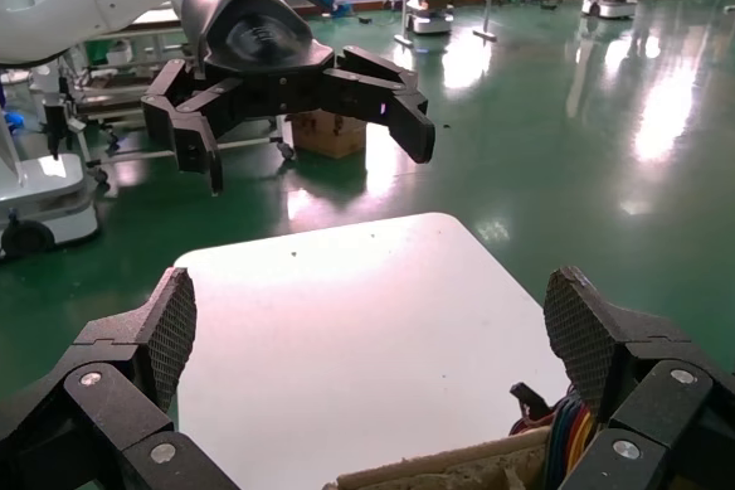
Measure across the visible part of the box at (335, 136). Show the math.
Actual span ≈ 41.9 cm
Edge pixels: (292, 125), (365, 144)
Apparent span = sqrt((365 - 292)^2 + (144 - 125)^2) = 75 px
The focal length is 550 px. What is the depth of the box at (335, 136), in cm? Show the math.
Depth = focal length * actual span / apparent span = 550 * 41.9 / 75 = 307.3 cm
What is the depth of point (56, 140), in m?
2.018
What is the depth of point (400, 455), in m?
0.662
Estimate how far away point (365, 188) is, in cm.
270.9
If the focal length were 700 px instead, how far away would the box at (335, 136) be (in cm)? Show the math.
Depth = focal length * actual span / apparent span = 700 * 41.9 / 75 = 391.1 cm
